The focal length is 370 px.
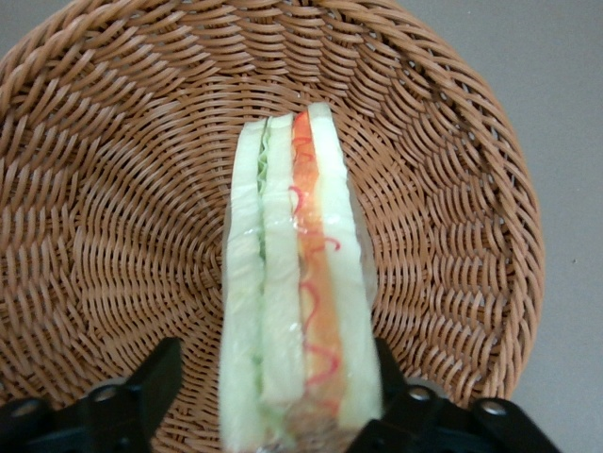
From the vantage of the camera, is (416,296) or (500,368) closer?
(500,368)

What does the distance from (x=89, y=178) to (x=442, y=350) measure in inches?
8.86

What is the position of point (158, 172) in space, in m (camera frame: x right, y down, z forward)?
(-0.083, -0.034, 0.209)

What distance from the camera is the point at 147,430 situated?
115 mm

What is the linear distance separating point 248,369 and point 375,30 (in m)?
0.150

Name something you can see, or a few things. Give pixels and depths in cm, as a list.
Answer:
- sandwich (292, 283): 12.2 cm
- basket weave (113, 189): 21.2 cm

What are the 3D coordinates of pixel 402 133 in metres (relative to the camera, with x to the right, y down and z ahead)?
(0.054, -0.053, 0.199)

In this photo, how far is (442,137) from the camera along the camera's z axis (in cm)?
18.2

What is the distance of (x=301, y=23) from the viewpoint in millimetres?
171

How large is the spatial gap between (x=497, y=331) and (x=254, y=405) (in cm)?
13.2

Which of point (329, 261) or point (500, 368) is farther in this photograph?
point (500, 368)

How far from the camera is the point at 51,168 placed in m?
0.196

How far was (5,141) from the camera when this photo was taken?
6.83 inches

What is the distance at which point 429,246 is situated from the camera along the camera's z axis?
216 mm

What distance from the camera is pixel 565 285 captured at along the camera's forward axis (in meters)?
0.235

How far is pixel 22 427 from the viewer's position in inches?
3.69

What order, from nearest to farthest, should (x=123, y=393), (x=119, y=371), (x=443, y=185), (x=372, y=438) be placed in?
1. (x=372, y=438)
2. (x=123, y=393)
3. (x=443, y=185)
4. (x=119, y=371)

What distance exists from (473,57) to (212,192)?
17.4 centimetres
